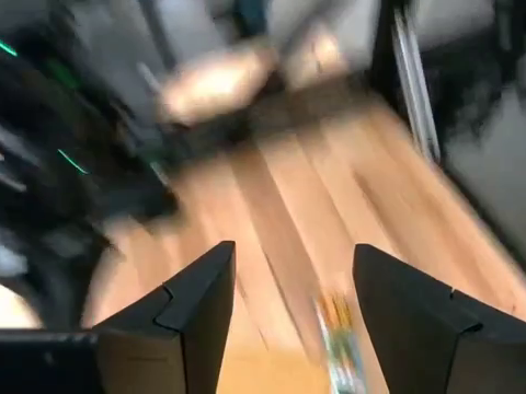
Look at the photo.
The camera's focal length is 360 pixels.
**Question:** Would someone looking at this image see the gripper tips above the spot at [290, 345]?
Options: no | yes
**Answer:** yes

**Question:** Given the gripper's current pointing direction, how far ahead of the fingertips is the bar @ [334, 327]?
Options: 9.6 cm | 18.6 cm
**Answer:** 18.6 cm

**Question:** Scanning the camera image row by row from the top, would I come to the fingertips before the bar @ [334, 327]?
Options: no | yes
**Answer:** yes

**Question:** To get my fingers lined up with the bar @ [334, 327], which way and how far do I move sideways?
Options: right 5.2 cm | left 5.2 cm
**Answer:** right 5.2 cm

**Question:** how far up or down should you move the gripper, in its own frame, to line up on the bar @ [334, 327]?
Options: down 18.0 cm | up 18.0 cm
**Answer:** down 18.0 cm

